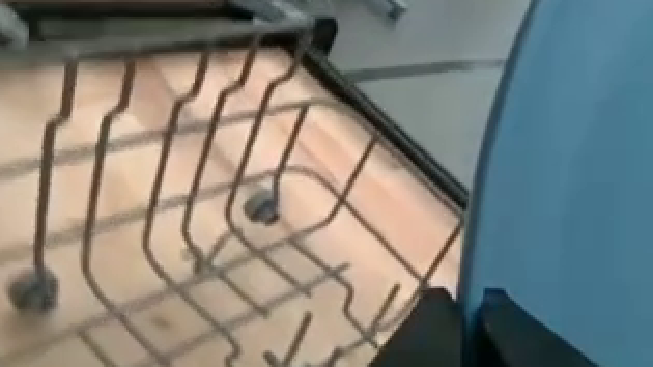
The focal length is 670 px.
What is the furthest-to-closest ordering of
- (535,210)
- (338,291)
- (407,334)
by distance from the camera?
(338,291) → (535,210) → (407,334)

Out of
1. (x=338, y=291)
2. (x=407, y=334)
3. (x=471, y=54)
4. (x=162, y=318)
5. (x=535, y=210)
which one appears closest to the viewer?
(x=407, y=334)

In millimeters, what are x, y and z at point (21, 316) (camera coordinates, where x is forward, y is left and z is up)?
(389, 167, -74)

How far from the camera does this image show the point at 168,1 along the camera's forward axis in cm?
70.2

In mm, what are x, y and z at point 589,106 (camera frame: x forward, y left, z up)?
(117, -47, 14)

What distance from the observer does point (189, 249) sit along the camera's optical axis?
0.472m

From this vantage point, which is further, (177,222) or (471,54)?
(471,54)

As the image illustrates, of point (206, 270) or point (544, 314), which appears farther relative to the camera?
point (206, 270)

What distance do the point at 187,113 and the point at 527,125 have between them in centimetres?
50.8

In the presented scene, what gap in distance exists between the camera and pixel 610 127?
0.119 meters

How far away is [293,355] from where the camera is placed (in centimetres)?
41.9

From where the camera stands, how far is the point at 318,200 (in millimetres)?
571

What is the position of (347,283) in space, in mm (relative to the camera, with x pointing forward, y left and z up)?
(495, -17, -73)

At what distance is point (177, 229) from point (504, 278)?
399 millimetres

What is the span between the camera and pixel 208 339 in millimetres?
420

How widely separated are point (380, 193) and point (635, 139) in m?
0.500

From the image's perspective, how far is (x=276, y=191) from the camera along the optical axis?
0.520 meters

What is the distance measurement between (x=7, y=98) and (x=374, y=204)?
30.0 cm

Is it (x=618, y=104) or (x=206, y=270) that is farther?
(x=206, y=270)

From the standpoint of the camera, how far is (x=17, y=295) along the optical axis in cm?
39.8

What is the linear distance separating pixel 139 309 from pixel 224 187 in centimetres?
13.0

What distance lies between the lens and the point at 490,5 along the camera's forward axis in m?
3.845

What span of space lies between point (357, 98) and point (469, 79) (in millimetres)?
2365
